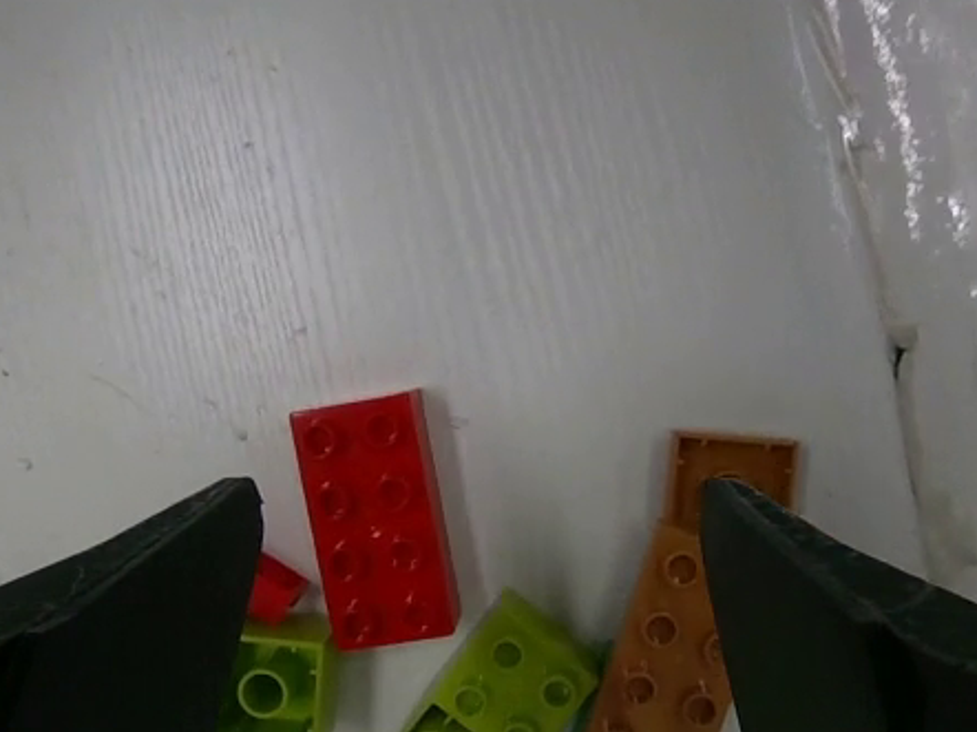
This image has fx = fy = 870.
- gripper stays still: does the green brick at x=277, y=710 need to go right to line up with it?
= Yep
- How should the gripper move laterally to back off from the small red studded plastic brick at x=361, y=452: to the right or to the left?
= right
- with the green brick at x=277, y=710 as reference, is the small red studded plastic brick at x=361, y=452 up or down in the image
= up
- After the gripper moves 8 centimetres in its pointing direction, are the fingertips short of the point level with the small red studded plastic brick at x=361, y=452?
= Nope
